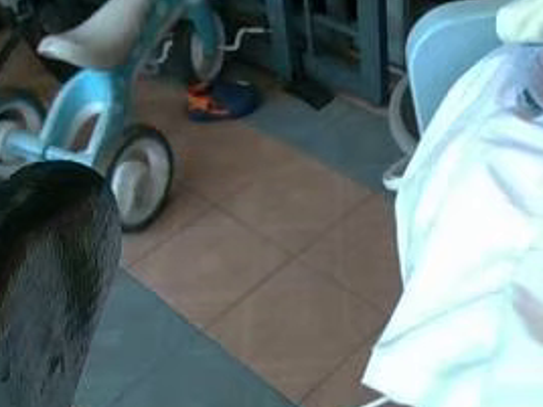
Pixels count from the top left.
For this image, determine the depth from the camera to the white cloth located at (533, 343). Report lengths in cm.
31.3 centimetres.

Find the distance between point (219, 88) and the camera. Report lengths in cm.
Its depth is about 150.1 centimetres.

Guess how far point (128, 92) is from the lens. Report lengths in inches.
52.9 inches or so.

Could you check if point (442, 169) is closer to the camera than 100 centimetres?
Yes.

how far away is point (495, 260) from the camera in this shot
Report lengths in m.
Depth: 0.353 metres.

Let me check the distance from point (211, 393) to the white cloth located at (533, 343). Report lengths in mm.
Around 808 millimetres.

